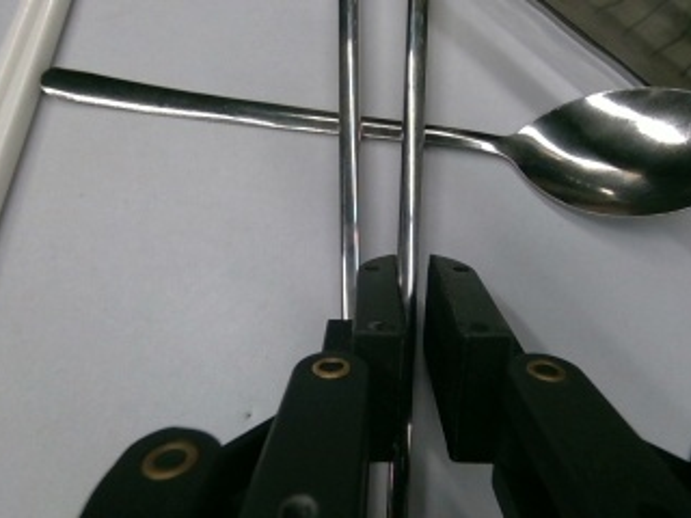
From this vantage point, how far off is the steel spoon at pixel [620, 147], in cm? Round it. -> Seen from the camera, the steel spoon at pixel [620, 147] lies at a depth of 11 centimeters.
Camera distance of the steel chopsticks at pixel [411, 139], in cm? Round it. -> The distance from the camera to the steel chopsticks at pixel [411, 139] comes out to 13 centimeters.
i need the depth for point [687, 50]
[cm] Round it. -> Point [687, 50] lies at roughly 12 centimeters from the camera.
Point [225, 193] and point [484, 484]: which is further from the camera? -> Of point [225, 193] and point [484, 484], the more distant from the viewpoint is point [225, 193].
